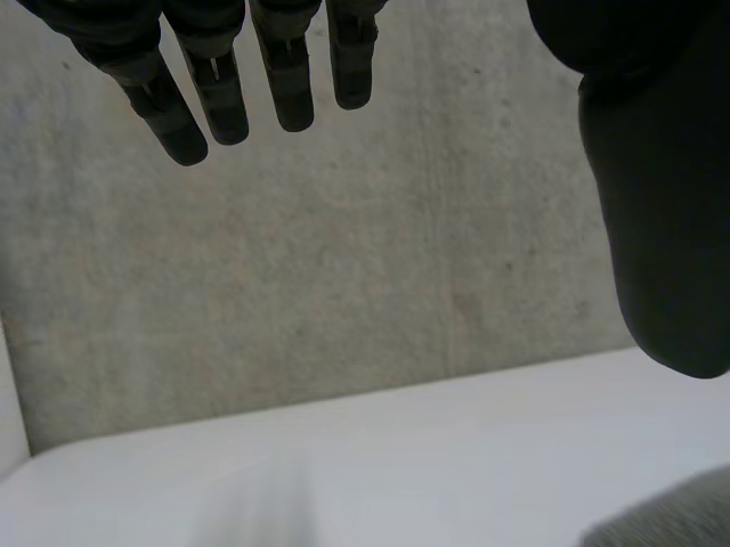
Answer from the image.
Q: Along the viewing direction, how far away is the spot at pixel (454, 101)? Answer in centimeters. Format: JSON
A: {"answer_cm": 60.7}
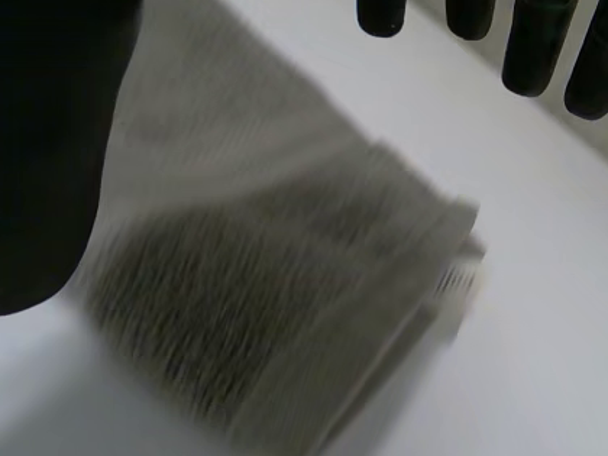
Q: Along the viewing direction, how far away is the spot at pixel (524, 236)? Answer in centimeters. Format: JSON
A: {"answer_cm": 43.5}
